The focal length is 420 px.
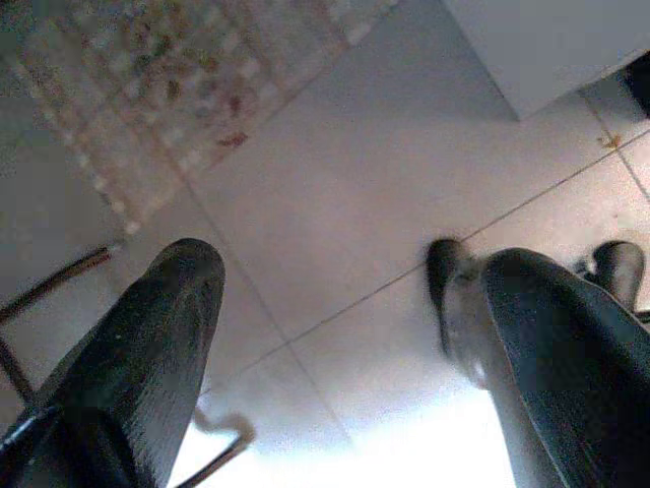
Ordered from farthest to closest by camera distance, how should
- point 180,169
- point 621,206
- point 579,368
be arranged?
point 180,169, point 621,206, point 579,368

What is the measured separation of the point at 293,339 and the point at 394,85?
0.429m

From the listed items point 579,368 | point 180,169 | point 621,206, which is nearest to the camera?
point 579,368

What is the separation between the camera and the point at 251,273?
68.0cm

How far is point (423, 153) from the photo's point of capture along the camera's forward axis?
1.992 ft

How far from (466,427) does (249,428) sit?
36.6 centimetres

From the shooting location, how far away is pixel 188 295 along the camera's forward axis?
0.253ft

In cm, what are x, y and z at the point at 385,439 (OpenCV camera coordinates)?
(9.1, 33.0, 66.9)

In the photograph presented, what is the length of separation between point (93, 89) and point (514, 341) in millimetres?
804

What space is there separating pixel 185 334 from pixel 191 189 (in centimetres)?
65.3

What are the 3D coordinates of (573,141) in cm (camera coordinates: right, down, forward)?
(34.2, -13.6, 57.1)

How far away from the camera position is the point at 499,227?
59.8 centimetres

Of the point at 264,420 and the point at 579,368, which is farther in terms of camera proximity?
the point at 264,420

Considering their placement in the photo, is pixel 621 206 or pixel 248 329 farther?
pixel 248 329

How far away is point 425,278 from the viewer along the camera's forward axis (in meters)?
0.626

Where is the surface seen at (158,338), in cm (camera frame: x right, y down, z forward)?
(-2.7, 1.6, 6.5)

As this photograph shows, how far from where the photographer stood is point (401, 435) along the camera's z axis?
0.663 meters

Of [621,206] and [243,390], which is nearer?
[621,206]

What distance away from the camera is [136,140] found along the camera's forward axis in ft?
2.277

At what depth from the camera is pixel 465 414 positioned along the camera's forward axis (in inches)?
25.15

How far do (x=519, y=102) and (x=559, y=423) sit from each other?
558mm

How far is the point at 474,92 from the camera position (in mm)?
586

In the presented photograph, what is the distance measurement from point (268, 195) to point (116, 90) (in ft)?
1.054
